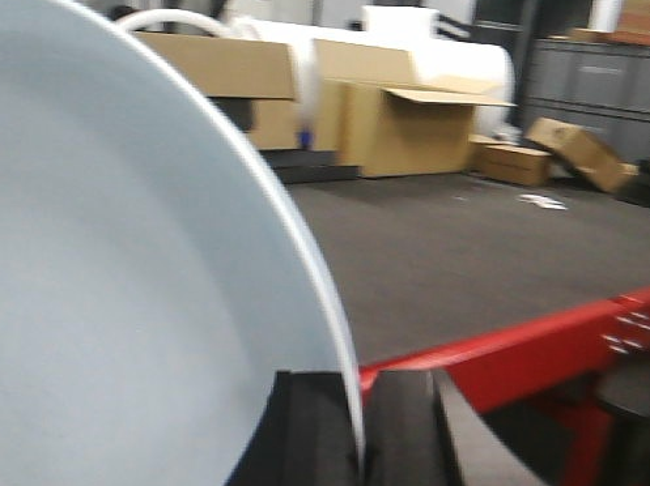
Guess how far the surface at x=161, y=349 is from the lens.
160 mm

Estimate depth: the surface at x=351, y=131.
1775 mm

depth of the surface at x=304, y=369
127 mm

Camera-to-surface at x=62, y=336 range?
173 mm

